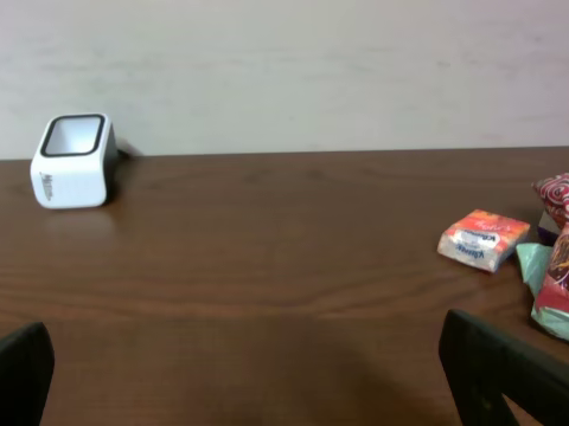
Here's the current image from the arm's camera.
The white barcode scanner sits 466 mm from the camera.
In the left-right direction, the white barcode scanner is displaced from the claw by 198 mm left.
